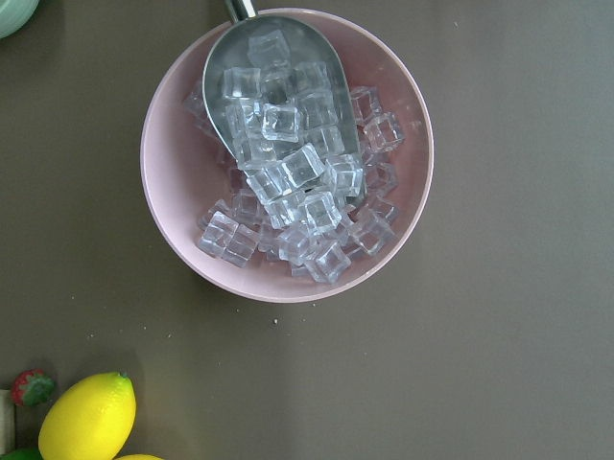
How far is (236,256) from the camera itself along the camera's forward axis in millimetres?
338

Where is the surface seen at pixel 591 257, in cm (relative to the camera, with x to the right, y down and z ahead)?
(24.3, 2.5, 37.9)

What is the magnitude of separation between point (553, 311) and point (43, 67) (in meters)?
0.510

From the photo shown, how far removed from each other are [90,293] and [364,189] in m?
0.275

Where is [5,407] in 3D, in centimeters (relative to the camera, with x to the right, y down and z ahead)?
(-27.6, 16.4, 40.2)

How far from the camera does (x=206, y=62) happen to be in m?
0.291

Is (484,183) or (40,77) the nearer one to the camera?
(484,183)

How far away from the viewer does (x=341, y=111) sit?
0.304 metres

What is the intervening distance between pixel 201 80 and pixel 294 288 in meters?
0.169

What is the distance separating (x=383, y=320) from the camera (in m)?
0.391

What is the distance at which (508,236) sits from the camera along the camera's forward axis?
38.4 centimetres

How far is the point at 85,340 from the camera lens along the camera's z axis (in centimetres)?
40.9

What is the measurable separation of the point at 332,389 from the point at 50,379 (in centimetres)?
25.6

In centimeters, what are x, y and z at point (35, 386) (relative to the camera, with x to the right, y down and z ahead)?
(-23.9, 13.9, 38.7)

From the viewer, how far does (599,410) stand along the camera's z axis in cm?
37.9

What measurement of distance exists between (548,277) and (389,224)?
165 mm

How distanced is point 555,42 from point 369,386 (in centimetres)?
34.0

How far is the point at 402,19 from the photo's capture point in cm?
39.0

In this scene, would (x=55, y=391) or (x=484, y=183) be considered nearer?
(x=484, y=183)

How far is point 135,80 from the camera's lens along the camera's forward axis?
407mm
